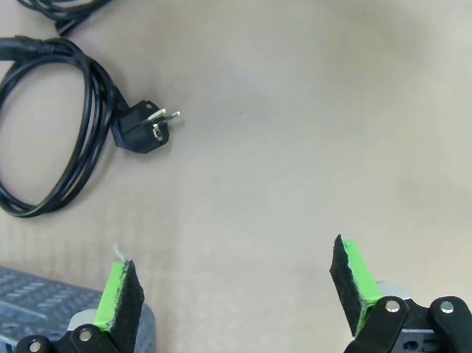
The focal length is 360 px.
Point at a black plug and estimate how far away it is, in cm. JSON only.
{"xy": [141, 127], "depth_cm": 25.2}
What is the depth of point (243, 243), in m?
0.281
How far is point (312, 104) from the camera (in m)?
0.276
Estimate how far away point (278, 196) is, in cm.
27.9
